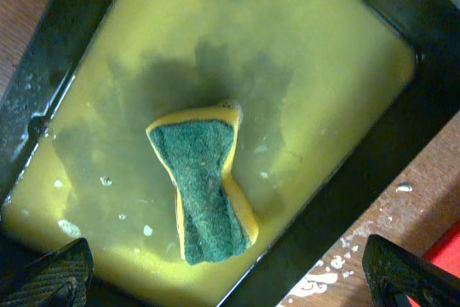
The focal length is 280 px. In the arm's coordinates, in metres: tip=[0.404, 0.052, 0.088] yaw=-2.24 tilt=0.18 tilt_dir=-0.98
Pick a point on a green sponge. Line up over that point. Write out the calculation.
Green sponge: pixel (192, 136)
Going straight down, the gripper lands at: (221, 180)
Offset right in the image ≈ -0.016 m
Offset up in the image ≈ 0.027 m
Image right, in the arm's axes = (cos(yaw), sin(yaw)) = (cos(-2.24), sin(-2.24)) = (-0.620, -0.784)
Image up, in the arm's axes = (-sin(yaw), cos(yaw)) = (0.784, -0.620)
Move = offset right × image right + offset up × image up = -0.016 × (-0.620, -0.784) + 0.027 × (0.784, -0.620) = (0.031, -0.004) m
New position = tip + move = (0.404, 0.052) + (0.031, -0.004) = (0.435, 0.048) m
Length of the move = √(0.031² + (-0.004)²) = 0.031 m
Lined up already (within 0.02 m)? 0.031 ≥ 0.02, so no
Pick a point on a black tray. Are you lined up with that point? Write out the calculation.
Black tray: pixel (447, 41)
Going straight down, the gripper lands at: (221, 180)
Offset right in the image ≈ 0.119 m
Offset up in the image ≈ 0.077 m
Image right, in the arm's axes = (cos(yaw), sin(yaw)) = (cos(-2.24), sin(-2.24)) = (-0.620, -0.784)
Image up, in the arm's axes = (-sin(yaw), cos(yaw)) = (0.784, -0.620)
Move = offset right × image right + offset up × image up = 0.119 × (-0.620, -0.784) + 0.077 × (0.784, -0.620) = (-0.013, -0.141) m
New position = tip + move = (0.404, 0.052) + (-0.013, -0.141) = (0.391, -0.089) m
Length of the move = √((-0.013)² + (-0.141)²) = 0.142 m
Lined up (within 0.02 m)? 0.142 ≥ 0.02, so no
